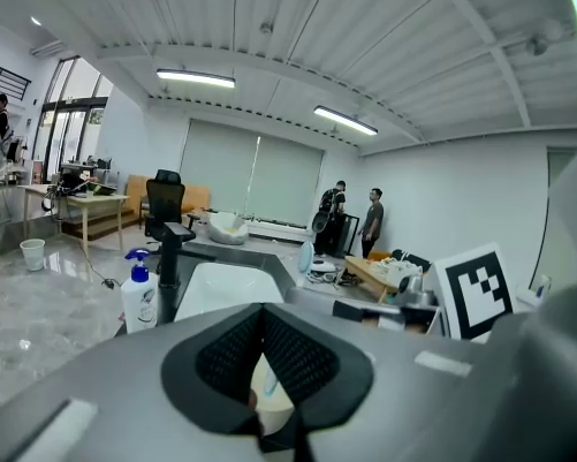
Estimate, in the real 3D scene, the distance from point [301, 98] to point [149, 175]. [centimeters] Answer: About 380.4 centimeters.
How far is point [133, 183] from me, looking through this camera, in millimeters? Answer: The depth is 2991 millimeters.
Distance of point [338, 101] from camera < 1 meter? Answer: no
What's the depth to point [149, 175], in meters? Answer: Around 3.242 meters.
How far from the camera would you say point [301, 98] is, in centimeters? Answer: Roughly 273.1 centimeters from the viewpoint.
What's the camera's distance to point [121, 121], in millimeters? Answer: Its depth is about 2609 millimeters.
